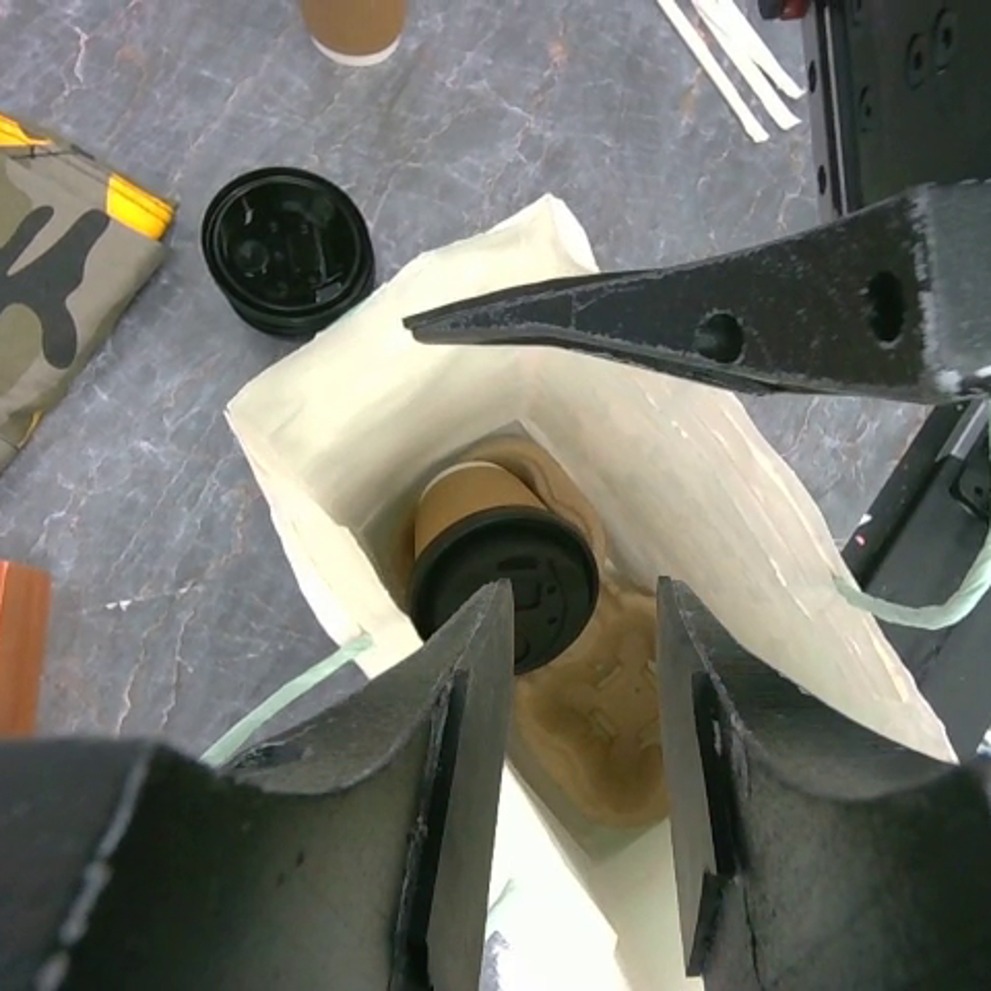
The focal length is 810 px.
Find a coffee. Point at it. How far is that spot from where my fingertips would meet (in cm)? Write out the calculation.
Where the fingertips would meet: at (582, 599), depth ≈ 14.9 cm
Coffee: at (358, 32), depth ≈ 51.7 cm
Forward = object depth - fingertip depth = 51.7 - 14.9 = 36.8 cm
Right of the fingertips ≈ -14.9 cm
Down from the fingertips ≈ -31.9 cm
Total distance = sqrt(forward^2 + right^2 + down^2) = sqrt(36.8^2 + (-14.9)^2 + (-31.9)^2) = 50.9 cm
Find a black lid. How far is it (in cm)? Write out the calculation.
Location: (288, 252)
Edge pixels: (223, 292), (352, 203)
Apparent size = sqrt((352 - 223)^2 + (292 - 203)^2) = 157 px
Real size ≈ 8.9 cm
Depth = focal length * real size / apparent size = 810 * 8.9 / 157 = 45.9 cm
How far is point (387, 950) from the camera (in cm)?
6.7
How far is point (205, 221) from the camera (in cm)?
44.2
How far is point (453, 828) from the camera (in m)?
0.084
